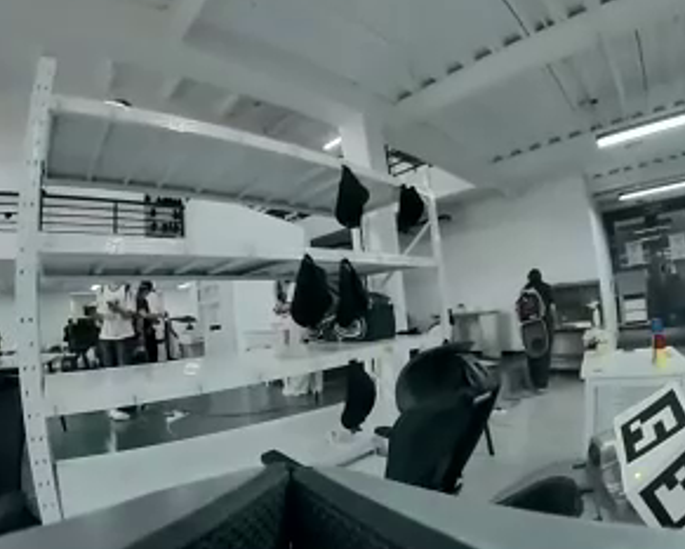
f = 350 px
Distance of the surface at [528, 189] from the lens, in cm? Depth: 490.9 centimeters.
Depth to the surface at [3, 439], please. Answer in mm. Around 780 millimeters.
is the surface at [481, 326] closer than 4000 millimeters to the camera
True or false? false
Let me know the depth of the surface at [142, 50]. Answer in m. Depth: 1.465 meters.
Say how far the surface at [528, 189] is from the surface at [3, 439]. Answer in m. Close to 5.876 meters.
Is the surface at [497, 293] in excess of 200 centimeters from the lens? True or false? true
